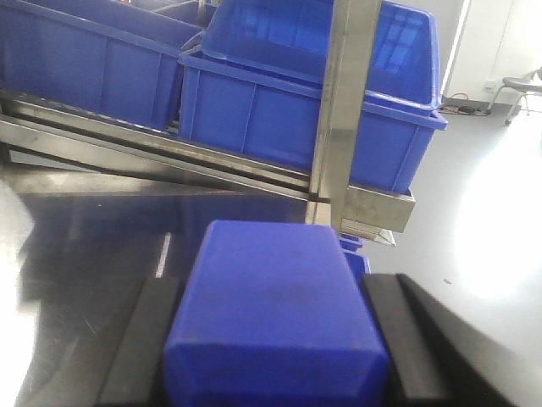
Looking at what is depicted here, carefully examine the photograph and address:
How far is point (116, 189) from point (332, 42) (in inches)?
16.30

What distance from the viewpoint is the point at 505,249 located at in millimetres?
2260

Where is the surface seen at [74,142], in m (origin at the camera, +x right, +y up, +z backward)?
(-0.340, 0.083, -0.736)

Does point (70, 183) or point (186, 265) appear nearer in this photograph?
point (186, 265)

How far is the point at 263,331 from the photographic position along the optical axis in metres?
0.08

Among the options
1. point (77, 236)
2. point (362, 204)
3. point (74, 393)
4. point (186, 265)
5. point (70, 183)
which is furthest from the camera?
point (362, 204)

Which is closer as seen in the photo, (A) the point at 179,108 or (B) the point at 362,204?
(B) the point at 362,204

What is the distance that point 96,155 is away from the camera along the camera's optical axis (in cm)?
74.5

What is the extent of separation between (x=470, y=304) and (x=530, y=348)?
26.6cm

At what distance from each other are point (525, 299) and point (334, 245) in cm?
218.3

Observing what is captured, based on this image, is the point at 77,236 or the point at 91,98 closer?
the point at 77,236

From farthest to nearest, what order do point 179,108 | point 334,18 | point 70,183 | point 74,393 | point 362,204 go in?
point 179,108
point 362,204
point 70,183
point 334,18
point 74,393

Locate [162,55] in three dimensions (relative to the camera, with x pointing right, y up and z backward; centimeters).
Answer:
(-19.9, 24.9, -78.4)

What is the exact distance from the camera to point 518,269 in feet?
6.89

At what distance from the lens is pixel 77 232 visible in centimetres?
56.6

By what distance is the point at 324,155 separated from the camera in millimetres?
694

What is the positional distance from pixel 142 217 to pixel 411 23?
740 mm

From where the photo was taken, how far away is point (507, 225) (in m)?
2.49

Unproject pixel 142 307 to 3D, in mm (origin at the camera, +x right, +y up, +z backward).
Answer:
(-28, -26, -93)

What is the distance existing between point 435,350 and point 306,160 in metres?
0.70

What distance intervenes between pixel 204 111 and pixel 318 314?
2.353 ft

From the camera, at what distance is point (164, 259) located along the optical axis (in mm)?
527

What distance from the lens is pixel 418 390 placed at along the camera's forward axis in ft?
0.24
